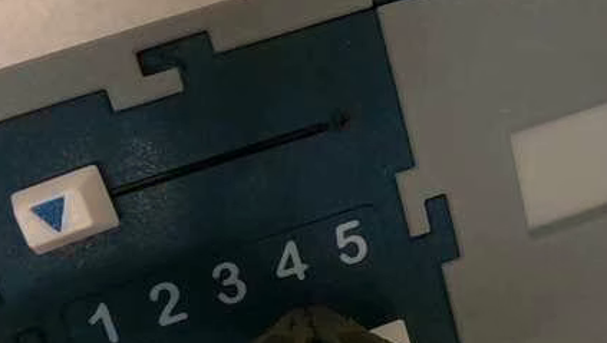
(1) For this image, determine the depth of pixel [217, 26].
Solution: approximately 13.5 cm
(2) depth of the twin white knob at [63, 211]
Solution: approximately 11.9 cm
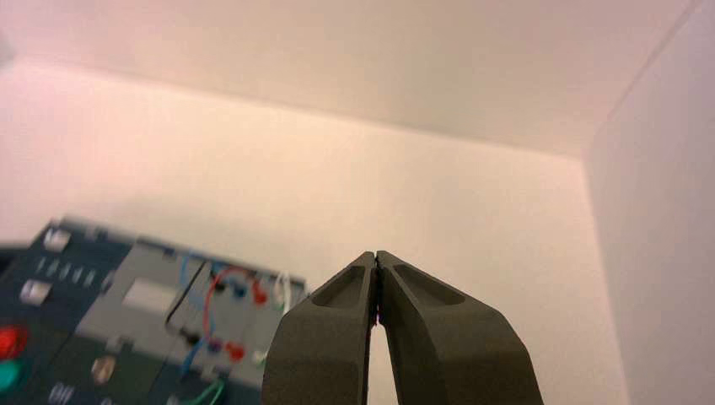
(3) For this image, determine the depth of pixel [651, 111].
Solution: approximately 46.7 cm
(4) depth of the bottom slider at [34, 291]
Solution: approximately 36.0 cm
